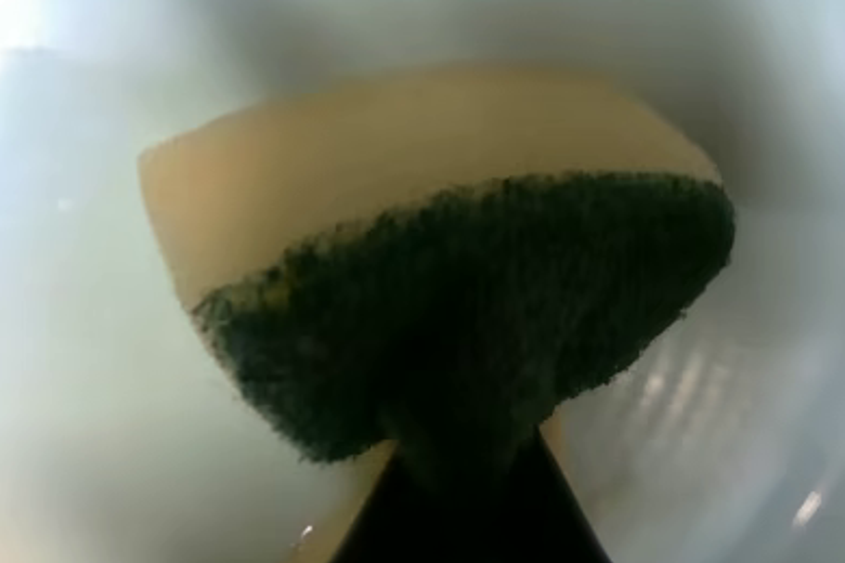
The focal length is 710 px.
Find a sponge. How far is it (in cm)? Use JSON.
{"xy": [443, 234], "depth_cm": 8.0}
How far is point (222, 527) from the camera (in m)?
0.10
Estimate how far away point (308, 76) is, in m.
0.09
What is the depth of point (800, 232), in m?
0.11
